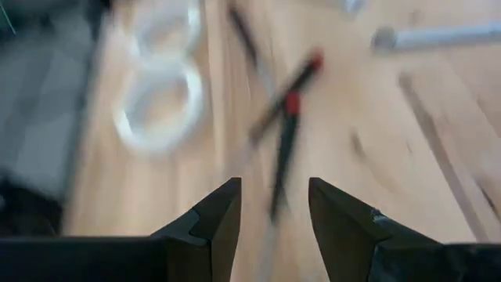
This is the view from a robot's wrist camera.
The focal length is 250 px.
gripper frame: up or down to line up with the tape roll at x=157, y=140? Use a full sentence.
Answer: In the tool frame, the vertical direction toward the tape roll at x=157, y=140 is down.
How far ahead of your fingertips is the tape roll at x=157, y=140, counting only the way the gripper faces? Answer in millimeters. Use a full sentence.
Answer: The along-axis distance from the fingertips to the tape roll at x=157, y=140 works out to 150 millimeters.
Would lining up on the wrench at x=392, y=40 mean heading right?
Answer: yes
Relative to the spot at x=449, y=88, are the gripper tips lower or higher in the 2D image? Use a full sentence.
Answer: In the 2D image, the gripper tips appear lower than the spot at x=449, y=88.
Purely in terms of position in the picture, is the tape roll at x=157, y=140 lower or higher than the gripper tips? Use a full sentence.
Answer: The tape roll at x=157, y=140 is higher in the picture.
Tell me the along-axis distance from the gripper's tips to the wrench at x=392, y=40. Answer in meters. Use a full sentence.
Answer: The forward distance from the fingertips along the gripper's axis to the wrench at x=392, y=40 is 0.164 meters.
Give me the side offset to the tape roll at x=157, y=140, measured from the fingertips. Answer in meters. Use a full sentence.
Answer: For the fingers to line up with the tape roll at x=157, y=140, the hand should shift 0.108 meters to the left.
